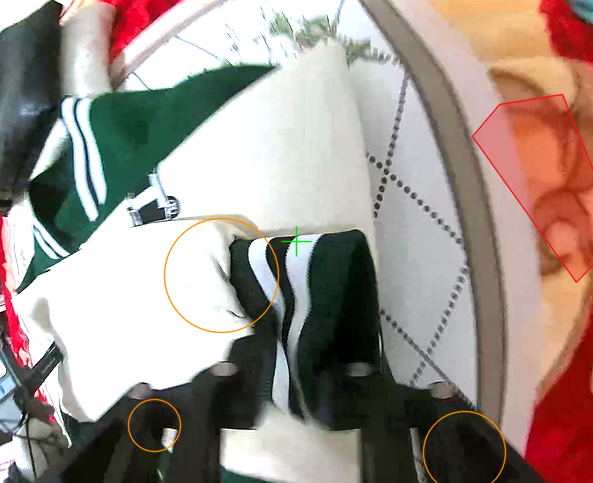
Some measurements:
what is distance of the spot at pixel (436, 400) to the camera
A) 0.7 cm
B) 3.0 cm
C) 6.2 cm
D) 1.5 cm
C) 6.2 cm
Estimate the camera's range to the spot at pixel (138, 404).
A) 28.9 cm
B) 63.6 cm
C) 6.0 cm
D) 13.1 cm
C) 6.0 cm
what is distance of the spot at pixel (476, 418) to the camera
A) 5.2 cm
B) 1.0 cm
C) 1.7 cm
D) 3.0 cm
A) 5.2 cm
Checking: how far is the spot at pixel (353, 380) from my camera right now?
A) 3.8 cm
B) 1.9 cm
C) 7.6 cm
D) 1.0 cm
C) 7.6 cm
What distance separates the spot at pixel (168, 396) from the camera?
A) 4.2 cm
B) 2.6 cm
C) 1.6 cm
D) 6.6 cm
D) 6.6 cm
